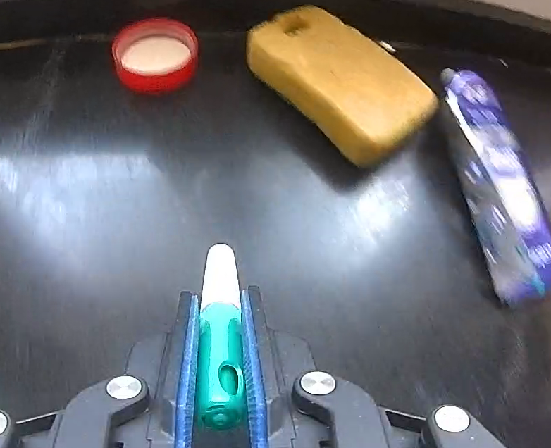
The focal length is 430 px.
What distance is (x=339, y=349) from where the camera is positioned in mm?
191

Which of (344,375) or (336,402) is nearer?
(336,402)

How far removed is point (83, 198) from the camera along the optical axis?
0.202 metres

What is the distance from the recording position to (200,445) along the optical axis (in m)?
0.164

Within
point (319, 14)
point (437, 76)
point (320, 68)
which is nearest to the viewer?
point (320, 68)

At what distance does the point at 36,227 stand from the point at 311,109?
155 millimetres

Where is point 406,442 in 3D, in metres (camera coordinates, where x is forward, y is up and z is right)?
(0.074, -0.043, 0.027)

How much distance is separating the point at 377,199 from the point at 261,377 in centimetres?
15.8

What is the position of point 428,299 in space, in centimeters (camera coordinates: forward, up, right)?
(20.7, -3.8, 7.8)

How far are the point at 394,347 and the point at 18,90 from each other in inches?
10.17

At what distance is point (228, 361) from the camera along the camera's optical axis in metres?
0.102

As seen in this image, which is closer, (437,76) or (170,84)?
(170,84)

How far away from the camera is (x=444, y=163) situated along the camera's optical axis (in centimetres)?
24.5

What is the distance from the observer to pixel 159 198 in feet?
0.683

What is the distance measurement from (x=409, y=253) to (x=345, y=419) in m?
0.157

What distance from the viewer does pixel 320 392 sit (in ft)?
0.257

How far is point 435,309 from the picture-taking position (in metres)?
0.205

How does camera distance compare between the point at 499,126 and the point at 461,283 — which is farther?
the point at 499,126

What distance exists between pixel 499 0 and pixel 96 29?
296 mm

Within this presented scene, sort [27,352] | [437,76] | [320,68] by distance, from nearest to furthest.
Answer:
[27,352] < [320,68] < [437,76]

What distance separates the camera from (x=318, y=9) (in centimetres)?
24.8

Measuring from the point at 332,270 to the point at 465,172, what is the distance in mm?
97

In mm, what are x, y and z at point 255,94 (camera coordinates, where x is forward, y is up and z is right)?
(245, 76, -11)
